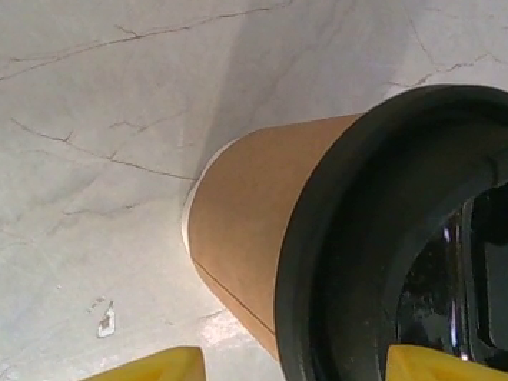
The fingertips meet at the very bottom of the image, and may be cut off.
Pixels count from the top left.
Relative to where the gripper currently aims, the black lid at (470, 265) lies 3.4 centimetres to the right and 0.8 centimetres up.
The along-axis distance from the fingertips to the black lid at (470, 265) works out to 1.9 centimetres.
